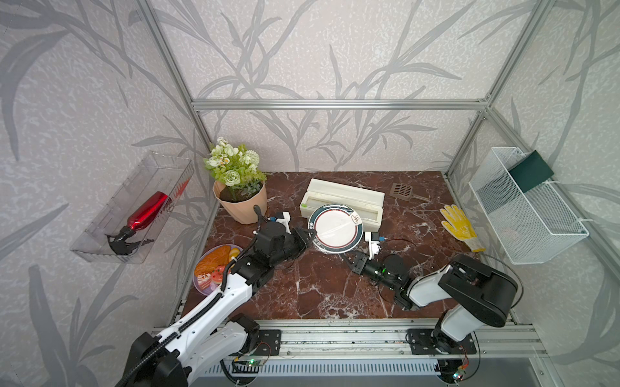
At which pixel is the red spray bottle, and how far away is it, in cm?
(122, 242), 59.8 cm
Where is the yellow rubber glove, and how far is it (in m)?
(456, 227), 1.016 m
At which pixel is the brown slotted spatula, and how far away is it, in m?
(402, 191), 1.127 m
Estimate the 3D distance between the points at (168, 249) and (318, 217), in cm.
55.7
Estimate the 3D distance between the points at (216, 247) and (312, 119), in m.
0.662
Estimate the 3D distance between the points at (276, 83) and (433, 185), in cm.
86.5
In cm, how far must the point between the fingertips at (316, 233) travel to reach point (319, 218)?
5.6
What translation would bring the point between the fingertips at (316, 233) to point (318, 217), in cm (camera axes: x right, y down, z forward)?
0.5, -4.8, 3.3
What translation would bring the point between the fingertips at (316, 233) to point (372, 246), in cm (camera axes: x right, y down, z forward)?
18.4, 4.1, -0.5
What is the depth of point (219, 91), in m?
0.941
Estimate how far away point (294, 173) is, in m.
1.253
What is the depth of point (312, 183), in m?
1.083
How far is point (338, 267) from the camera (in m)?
0.914
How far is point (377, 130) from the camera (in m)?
1.086
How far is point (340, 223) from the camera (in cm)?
79.6
